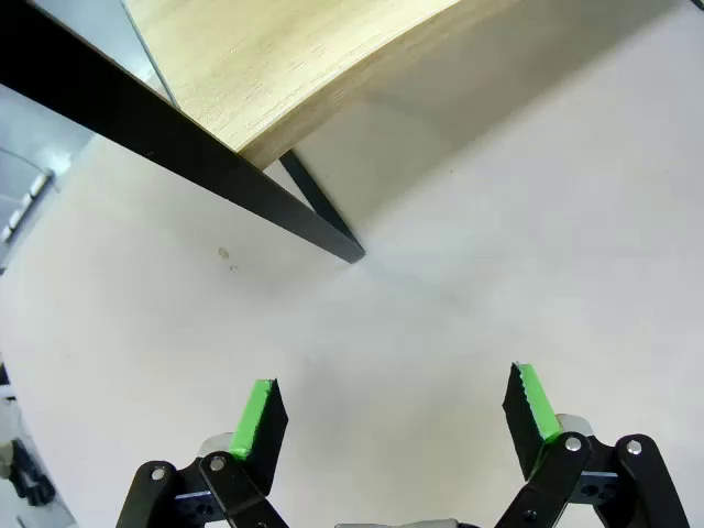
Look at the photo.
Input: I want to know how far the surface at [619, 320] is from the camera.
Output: 209mm
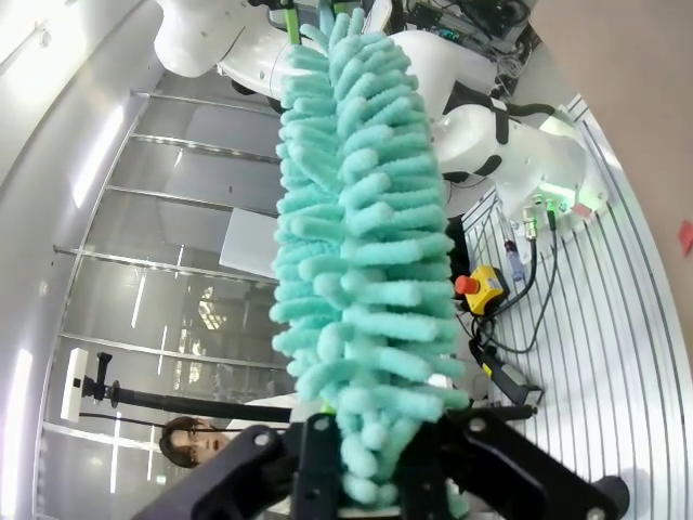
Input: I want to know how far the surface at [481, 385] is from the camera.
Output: 763mm
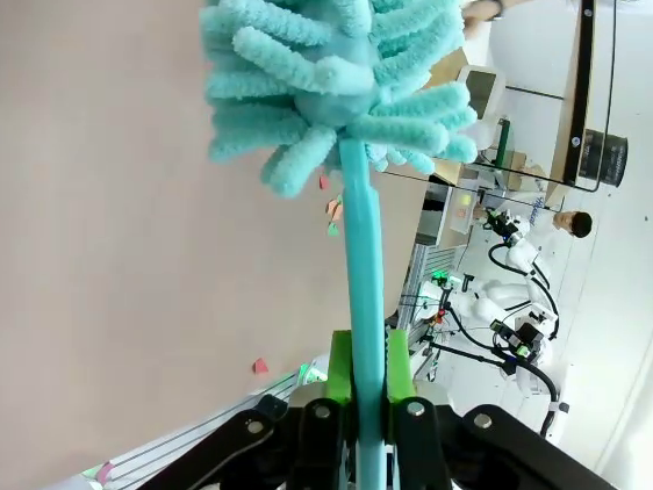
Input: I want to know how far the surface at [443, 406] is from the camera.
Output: 104mm
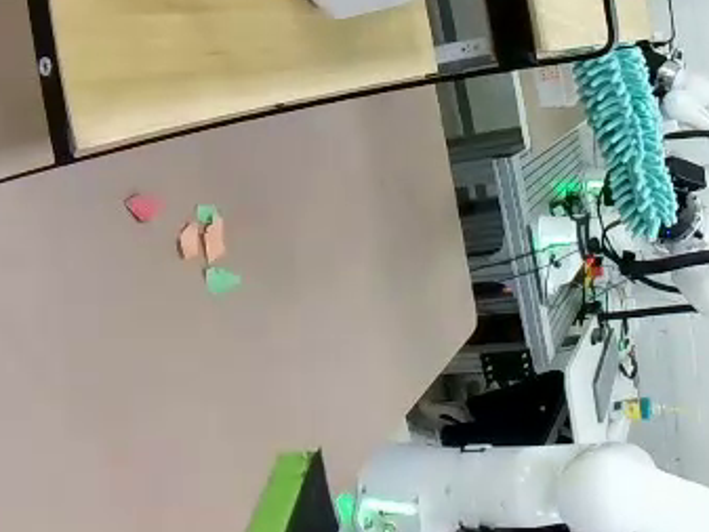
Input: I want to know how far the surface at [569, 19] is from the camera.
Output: 195mm
